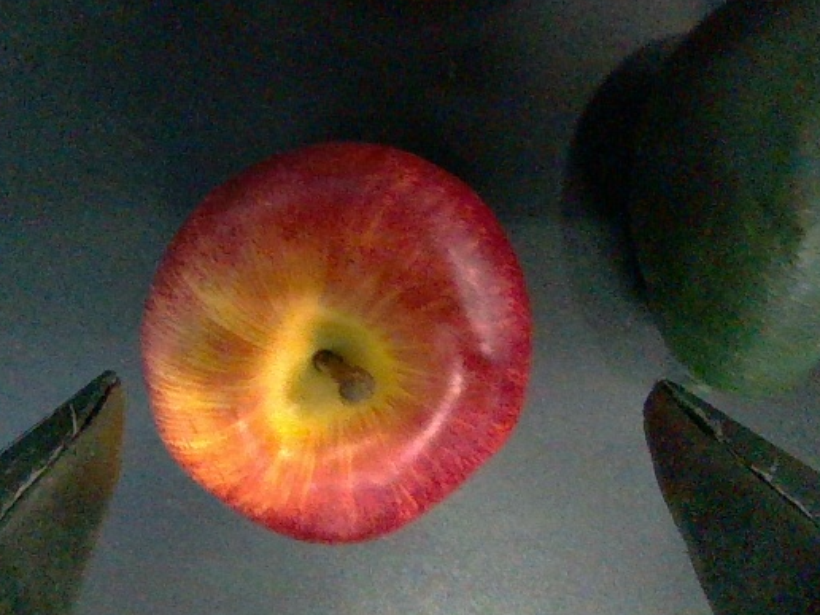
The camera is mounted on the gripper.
Q1. Left or right: where is the dark green fruit at column 746, row 186 relative to the jaws?
A1. right

Q2. What is the current distance between the fingertips and the small round red apple at column 336, row 339? Report lengths in cm.
A2. 1.4 centimetres

Q3. Report the distance the dark green fruit at column 746, row 186 lies ahead of the fingertips along the gripper's heading. Report lengths in cm.
A3. 3.9 centimetres

